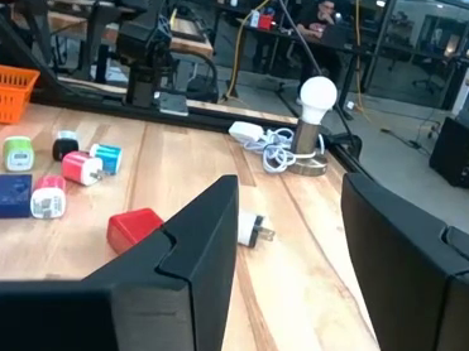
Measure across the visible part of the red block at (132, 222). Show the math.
Real size: about 4.8 cm
Endpoints: (108, 240), (152, 210)
Apparent size = sqrt((152 - 108)^2 + (240 - 210)^2) = 53 px
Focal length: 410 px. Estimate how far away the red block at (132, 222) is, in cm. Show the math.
Distance from the camera = focal length * real size / apparent size = 410 * 4.8 / 53 = 37.1 cm
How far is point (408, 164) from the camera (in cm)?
337.2
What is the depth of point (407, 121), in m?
4.401
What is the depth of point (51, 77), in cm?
70.1
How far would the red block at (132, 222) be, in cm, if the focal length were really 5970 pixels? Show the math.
Distance from the camera = focal length * real size / apparent size = 5970 * 4.8 / 53 = 540.7 cm
